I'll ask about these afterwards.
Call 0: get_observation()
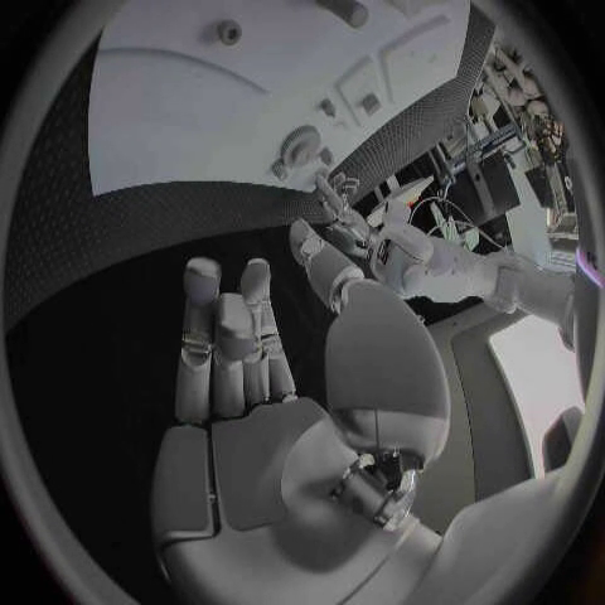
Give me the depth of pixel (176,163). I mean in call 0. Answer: about 12.0cm
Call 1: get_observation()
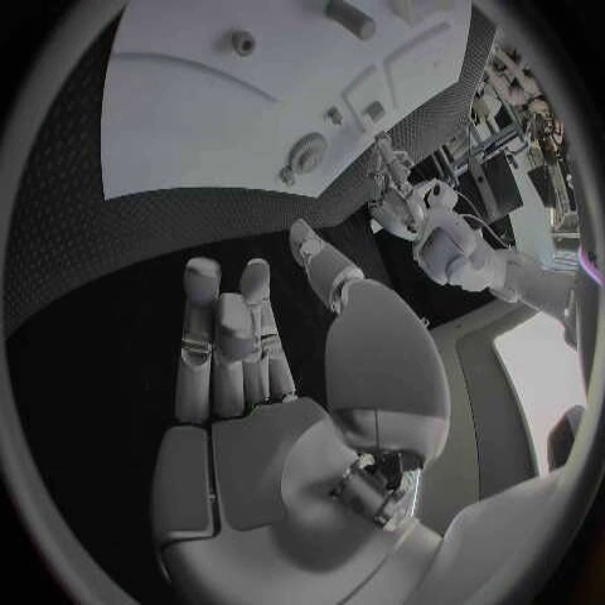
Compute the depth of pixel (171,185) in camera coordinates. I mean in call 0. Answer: about 14.1cm
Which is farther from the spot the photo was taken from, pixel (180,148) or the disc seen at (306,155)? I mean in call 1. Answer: the disc seen at (306,155)
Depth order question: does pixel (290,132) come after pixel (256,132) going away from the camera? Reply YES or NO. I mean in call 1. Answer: YES
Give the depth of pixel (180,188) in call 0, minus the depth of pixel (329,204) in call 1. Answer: -32.7cm
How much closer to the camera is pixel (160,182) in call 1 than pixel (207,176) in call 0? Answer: 4.6cm
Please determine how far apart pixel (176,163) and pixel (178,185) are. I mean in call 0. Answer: about 3.2cm
